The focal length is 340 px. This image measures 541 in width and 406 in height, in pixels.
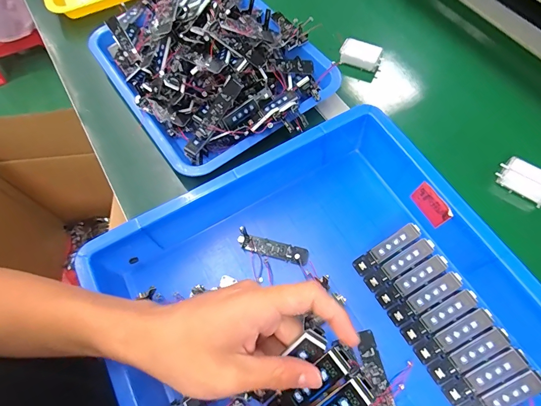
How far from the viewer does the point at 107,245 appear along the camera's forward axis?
1.133 feet

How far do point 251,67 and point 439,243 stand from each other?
0.31m

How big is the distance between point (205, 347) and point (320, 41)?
72.8 cm

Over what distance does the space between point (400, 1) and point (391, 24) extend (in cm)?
4.8

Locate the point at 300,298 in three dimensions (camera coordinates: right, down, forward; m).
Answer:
(0.018, 0.059, 0.214)

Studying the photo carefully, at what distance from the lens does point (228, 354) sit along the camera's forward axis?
20.4 centimetres

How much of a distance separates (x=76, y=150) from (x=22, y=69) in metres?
1.15

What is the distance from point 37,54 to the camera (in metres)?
1.59

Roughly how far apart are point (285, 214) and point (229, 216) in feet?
0.23

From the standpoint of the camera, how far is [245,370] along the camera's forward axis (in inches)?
8.13

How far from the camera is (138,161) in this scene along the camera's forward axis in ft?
2.61

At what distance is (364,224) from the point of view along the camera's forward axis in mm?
419

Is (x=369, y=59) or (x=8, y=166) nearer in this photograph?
(x=369, y=59)

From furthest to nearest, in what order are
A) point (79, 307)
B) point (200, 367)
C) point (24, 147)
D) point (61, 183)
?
point (61, 183)
point (24, 147)
point (79, 307)
point (200, 367)

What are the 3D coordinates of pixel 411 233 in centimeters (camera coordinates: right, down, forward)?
(15.1, 3.3, 36.8)

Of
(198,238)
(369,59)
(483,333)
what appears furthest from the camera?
(369,59)

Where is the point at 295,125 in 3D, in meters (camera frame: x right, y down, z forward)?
(0.032, -0.100, 0.441)

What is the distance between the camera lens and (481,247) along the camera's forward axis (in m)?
0.40

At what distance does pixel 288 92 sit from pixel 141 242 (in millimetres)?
260

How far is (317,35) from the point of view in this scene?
75.1 cm

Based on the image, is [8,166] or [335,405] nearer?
[335,405]

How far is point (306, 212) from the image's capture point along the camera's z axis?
42.9cm

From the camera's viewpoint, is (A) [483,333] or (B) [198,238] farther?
(B) [198,238]
